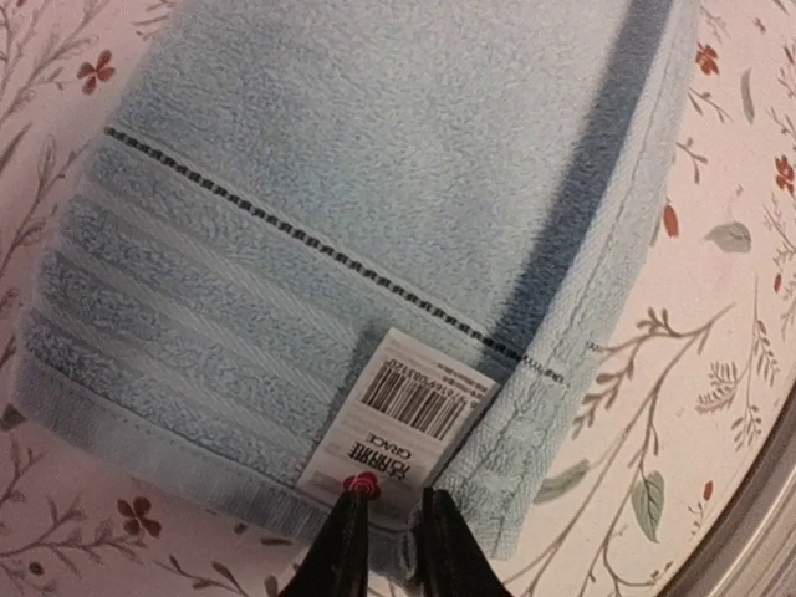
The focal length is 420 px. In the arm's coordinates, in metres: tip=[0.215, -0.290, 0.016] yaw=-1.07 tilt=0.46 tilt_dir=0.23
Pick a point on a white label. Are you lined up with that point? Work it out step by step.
White label: at (407, 407)
Where the gripper would land: (391, 493)
Error right in the picture ~ 0.004 m
Error up in the picture ~ 0.023 m
Picture right, in the arm's axes = (cos(yaw), sin(yaw)) = (cos(-1.07), sin(-1.07)) = (0.480, -0.877)
Picture up, in the arm's axes = (-sin(yaw), cos(yaw)) = (0.877, 0.480)
Move = error right * picture right + error up * picture up = 0.004 * (0.480, -0.877) + 0.023 * (0.877, 0.480) = (0.022, 0.008) m
Target = tip + move = (0.215, -0.290) + (0.022, 0.008) = (0.237, -0.282) m
Length of the move = sqrt(0.022**2 + 0.008**2) = 0.023 m
Lined up (within 0.02 m)? 0.023 >= 0.02, so no
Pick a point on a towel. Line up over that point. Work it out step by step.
Towel: at (319, 174)
Where the gripper would land: (391, 493)
Error right in the picture ~ -0.018 m
Error up in the picture ~ 0.079 m
Picture right, in the arm's axes = (cos(yaw), sin(yaw)) = (cos(-1.07), sin(-1.07)) = (0.480, -0.877)
Picture up, in the arm's axes = (-sin(yaw), cos(yaw)) = (0.877, 0.480)
Move = error right * picture right + error up * picture up = -0.018 * (0.480, -0.877) + 0.079 * (0.877, 0.480) = (0.061, 0.054) m
Target = tip + move = (0.215, -0.290) + (0.061, 0.054) = (0.276, -0.236) m
Length of the move = sqrt(0.061**2 + 0.054**2) = 0.081 m
Lined up before moving (within 0.02 m)? 0.081 >= 0.02, so no
